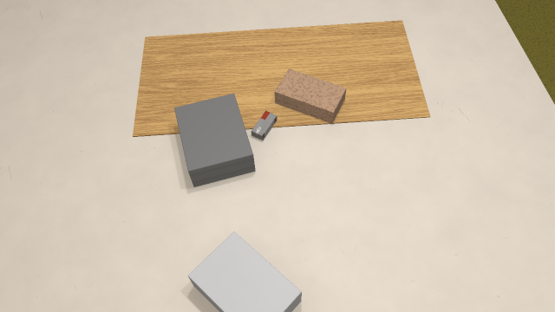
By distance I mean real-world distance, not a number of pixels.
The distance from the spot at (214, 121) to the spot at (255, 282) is 11 inches.
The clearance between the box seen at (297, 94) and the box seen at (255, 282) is 11 inches.
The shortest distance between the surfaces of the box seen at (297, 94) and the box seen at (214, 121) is 3 inches.
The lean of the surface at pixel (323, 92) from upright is 90 deg.
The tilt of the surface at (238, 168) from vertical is 0 deg.
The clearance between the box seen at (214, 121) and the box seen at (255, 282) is 4 inches.
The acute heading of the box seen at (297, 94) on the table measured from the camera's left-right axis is 26 deg.
